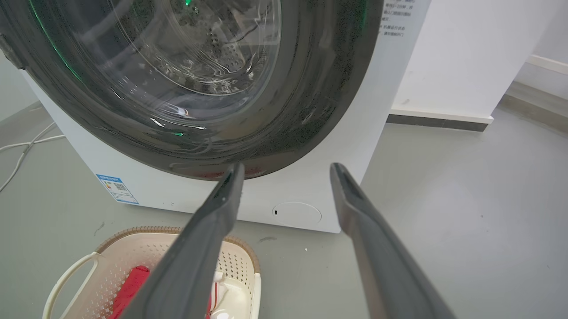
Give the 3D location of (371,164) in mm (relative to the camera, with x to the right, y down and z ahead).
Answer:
(311, 23, 765)

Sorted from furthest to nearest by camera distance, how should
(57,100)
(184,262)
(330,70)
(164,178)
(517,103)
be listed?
(517,103), (164,178), (57,100), (330,70), (184,262)

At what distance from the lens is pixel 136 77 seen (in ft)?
1.153

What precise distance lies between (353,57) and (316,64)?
0.136ft

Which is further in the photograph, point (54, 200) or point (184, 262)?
point (54, 200)

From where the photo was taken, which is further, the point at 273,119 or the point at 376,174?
the point at 376,174

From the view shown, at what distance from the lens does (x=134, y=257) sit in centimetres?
43.2

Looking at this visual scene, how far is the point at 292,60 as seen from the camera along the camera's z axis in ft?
0.836

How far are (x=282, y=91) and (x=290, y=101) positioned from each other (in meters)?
0.016

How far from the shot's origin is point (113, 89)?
1.122ft

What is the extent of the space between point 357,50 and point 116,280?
1.828ft

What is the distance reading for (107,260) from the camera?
38.6 cm

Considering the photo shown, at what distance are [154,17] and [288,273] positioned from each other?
53.6cm

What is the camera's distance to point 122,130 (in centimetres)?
36.5

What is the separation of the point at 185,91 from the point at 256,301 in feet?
1.157

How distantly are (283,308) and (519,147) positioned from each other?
3.566 ft

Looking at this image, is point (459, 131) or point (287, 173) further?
point (459, 131)

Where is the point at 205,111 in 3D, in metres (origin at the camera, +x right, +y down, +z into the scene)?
(-0.129, -0.077, 0.367)

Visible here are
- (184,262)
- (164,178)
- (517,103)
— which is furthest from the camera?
(517,103)

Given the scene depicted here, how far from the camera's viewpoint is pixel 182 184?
492mm

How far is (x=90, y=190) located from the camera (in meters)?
0.669

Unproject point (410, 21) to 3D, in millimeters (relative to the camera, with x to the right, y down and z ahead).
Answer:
(138, -148, 231)

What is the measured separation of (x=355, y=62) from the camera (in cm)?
22.5
